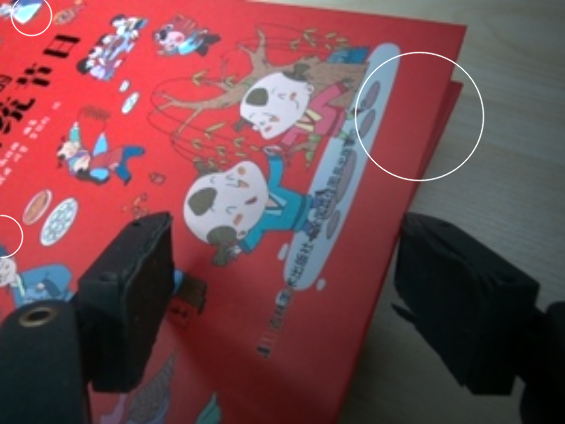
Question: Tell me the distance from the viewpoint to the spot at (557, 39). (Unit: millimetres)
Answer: 172 millimetres.

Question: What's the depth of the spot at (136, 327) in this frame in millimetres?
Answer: 67 millimetres.

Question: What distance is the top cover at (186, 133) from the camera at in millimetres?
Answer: 123 millimetres.

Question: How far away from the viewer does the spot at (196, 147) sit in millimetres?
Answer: 113 millimetres.

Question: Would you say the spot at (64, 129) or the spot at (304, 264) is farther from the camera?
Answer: The spot at (64, 129).

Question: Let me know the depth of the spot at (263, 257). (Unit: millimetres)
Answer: 105 millimetres.

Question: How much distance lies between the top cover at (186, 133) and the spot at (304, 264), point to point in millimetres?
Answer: 58 millimetres.

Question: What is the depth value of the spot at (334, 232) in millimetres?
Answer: 91 millimetres.

